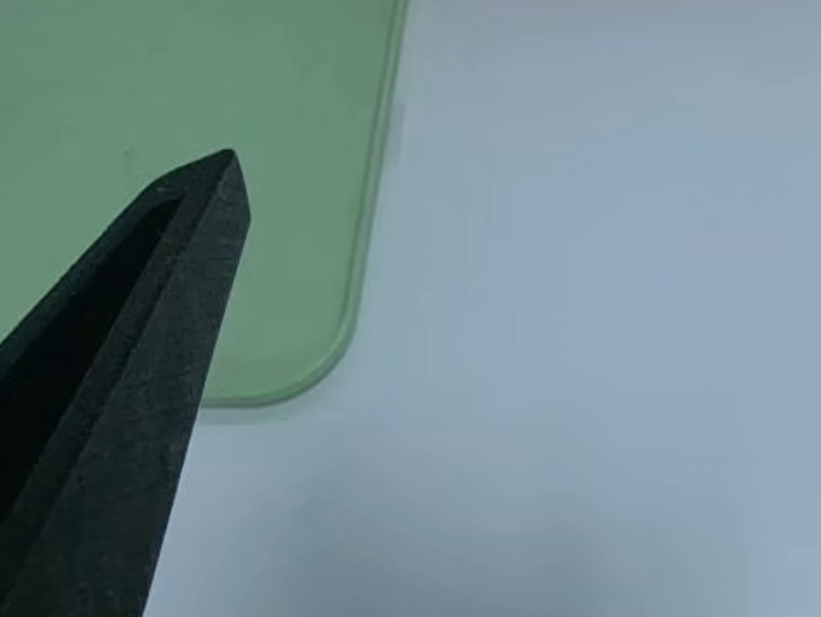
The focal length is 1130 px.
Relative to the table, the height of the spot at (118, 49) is 0 centimetres.
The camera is 35 centimetres above the table.
